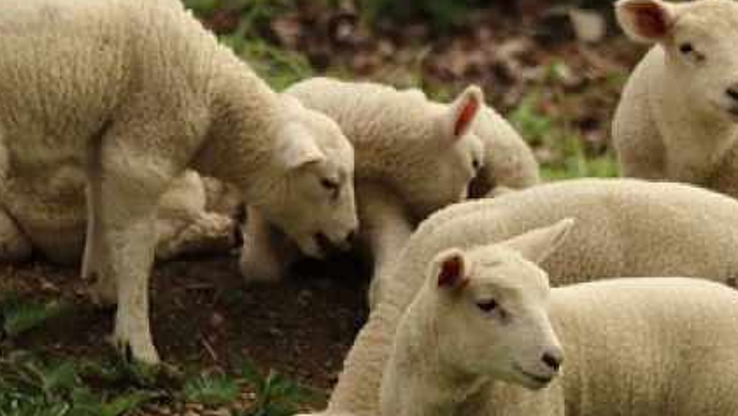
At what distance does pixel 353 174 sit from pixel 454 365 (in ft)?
16.9

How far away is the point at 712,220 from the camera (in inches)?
608

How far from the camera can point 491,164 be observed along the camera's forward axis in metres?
18.6

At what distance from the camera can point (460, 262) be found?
12.7 m

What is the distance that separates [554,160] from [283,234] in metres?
7.02

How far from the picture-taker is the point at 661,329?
1364 cm

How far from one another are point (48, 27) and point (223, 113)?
1027 millimetres

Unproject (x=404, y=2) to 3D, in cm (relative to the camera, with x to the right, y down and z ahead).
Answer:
(19, -114, 2977)

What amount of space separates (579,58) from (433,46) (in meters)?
0.88

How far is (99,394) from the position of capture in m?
16.9

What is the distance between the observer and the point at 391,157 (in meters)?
18.0

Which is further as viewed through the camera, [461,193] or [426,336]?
[461,193]

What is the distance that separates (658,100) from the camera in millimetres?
17787

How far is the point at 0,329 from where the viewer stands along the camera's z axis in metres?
17.7

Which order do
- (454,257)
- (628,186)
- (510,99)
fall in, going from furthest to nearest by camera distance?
(510,99), (628,186), (454,257)

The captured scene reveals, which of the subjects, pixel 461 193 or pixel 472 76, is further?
pixel 472 76

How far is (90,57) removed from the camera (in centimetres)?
1656

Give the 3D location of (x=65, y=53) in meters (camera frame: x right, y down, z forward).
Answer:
(-0.93, -0.47, 16.44)

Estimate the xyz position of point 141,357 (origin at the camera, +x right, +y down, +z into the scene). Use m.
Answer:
(-0.72, 0.47, 16.99)

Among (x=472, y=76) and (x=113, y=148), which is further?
(x=472, y=76)

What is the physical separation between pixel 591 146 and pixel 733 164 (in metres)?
8.90

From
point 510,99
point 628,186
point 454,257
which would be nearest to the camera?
point 454,257

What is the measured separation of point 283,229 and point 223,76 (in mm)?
853
